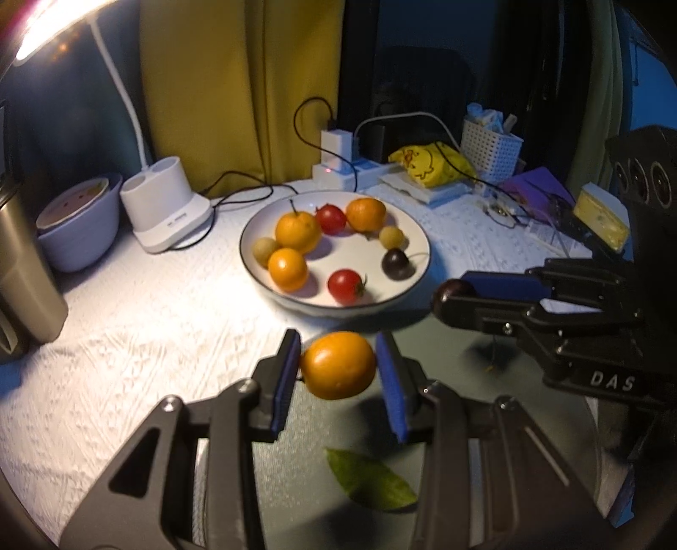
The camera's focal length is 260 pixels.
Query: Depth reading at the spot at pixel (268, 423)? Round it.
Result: 7 centimeters
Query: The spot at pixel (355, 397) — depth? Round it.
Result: 15 centimeters
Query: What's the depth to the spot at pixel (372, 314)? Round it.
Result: 19 centimeters
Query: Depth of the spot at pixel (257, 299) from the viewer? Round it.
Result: 21 centimeters
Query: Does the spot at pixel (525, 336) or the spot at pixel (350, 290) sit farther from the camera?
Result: the spot at pixel (350, 290)
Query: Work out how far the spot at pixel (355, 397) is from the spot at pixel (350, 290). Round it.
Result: 8 centimeters
